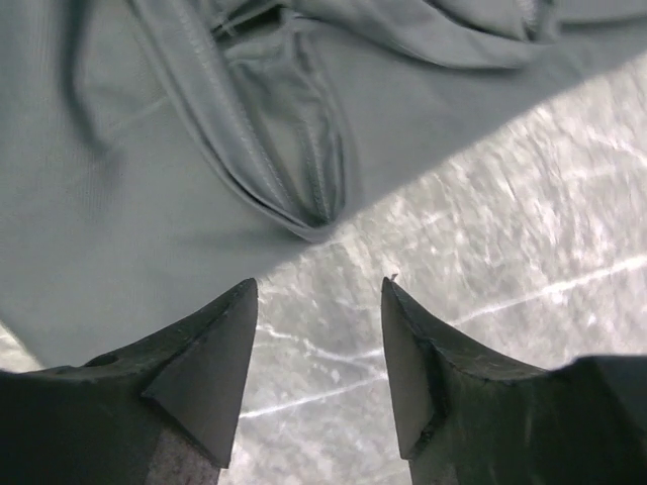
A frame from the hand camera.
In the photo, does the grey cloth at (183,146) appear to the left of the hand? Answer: yes
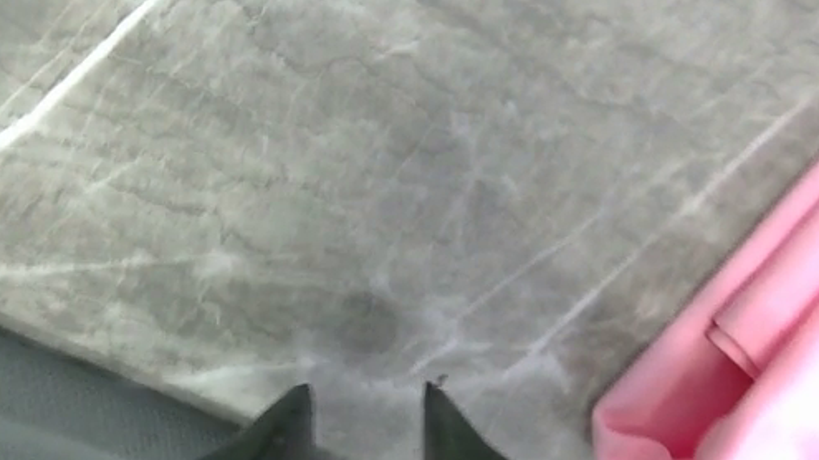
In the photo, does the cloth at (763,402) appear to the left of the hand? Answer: no
